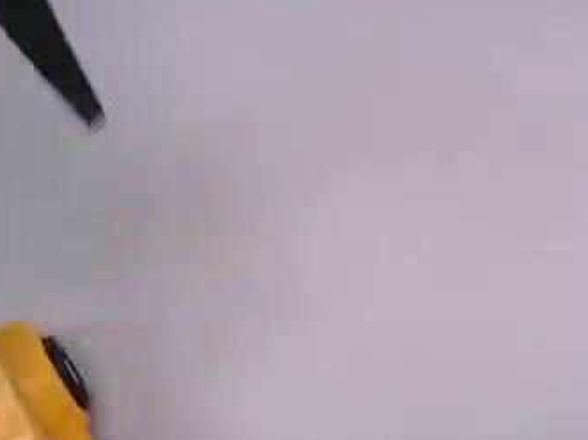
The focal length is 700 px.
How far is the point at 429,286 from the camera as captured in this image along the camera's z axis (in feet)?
0.877

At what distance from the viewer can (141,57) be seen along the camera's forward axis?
0.321m

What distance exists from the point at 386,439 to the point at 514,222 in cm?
10.6

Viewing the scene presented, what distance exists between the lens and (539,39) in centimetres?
33.2

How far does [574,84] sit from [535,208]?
74mm

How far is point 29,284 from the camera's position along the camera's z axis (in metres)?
0.268

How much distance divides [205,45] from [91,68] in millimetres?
50

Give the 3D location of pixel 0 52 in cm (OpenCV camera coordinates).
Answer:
(-12.5, -7.2, 32.2)

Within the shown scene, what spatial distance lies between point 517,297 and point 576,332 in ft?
0.086

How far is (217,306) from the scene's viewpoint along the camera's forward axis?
26.3 centimetres

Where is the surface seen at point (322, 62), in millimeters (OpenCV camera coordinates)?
(14, -71, 322)

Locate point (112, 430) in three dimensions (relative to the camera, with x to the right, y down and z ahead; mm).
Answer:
(-61, 72, 241)

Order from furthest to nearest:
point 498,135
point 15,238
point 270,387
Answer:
point 498,135
point 15,238
point 270,387

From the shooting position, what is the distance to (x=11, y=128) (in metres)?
0.302

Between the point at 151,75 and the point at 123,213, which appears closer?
the point at 123,213

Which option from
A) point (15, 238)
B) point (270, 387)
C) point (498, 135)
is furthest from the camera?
point (498, 135)

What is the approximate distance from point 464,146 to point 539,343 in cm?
9.3

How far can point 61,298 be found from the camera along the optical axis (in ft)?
0.868

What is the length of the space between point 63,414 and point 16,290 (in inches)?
2.62

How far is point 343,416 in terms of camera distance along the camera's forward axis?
24.2 centimetres

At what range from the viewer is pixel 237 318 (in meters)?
0.261

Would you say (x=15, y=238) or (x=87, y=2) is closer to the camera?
(x=15, y=238)
